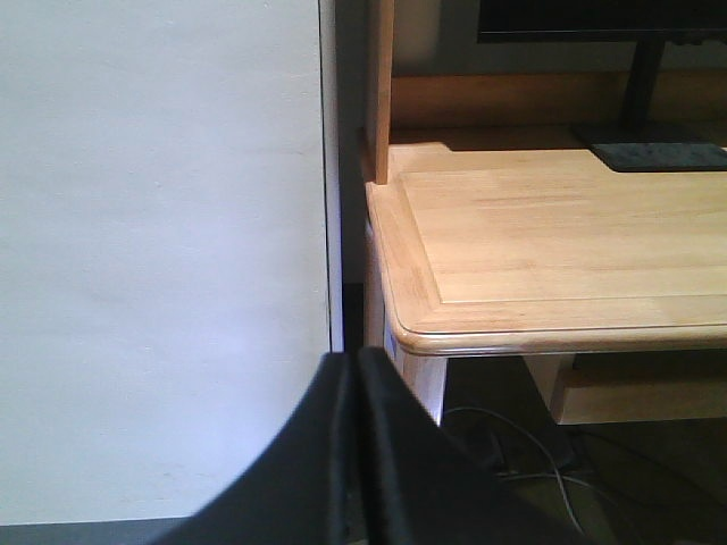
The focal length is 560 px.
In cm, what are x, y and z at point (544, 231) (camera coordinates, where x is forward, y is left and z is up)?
(59.4, -20.3, 1.9)

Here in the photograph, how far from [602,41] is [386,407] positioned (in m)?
0.730

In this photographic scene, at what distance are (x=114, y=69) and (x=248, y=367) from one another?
1.465ft

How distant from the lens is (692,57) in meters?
0.879

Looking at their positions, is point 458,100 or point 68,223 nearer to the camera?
point 68,223

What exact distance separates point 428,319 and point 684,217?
0.347 metres

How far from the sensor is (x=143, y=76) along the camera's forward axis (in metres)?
0.622

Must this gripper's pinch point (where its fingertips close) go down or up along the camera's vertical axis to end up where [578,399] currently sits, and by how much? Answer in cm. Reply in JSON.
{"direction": "down", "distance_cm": 10.1}

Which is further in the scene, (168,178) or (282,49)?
(168,178)

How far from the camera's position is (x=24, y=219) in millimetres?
702

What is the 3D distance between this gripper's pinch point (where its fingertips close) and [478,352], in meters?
0.349

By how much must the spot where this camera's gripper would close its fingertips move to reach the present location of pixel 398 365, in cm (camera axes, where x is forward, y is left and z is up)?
(36.2, -3.9, -6.9)

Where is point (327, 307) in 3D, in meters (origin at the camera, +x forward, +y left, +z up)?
(0.797, 0.034, -0.082)

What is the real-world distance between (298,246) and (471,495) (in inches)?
26.77

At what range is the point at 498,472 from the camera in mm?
1228

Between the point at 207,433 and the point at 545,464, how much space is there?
794 millimetres

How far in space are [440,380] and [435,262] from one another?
0.118 metres

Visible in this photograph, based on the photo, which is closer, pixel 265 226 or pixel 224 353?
pixel 265 226

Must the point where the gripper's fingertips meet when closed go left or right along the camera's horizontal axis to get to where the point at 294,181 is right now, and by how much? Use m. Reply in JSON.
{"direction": "left", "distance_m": 0.070}

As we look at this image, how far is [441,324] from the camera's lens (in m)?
0.460

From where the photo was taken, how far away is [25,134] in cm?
64.8

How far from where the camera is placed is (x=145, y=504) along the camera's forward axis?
2.918 feet

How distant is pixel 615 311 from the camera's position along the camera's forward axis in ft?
1.548

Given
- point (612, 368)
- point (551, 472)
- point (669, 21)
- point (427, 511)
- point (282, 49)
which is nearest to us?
point (427, 511)

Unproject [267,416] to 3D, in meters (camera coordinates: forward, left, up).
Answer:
(0.802, 0.120, -0.237)

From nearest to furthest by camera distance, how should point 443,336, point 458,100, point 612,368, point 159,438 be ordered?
point 443,336
point 612,368
point 159,438
point 458,100

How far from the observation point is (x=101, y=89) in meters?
0.626
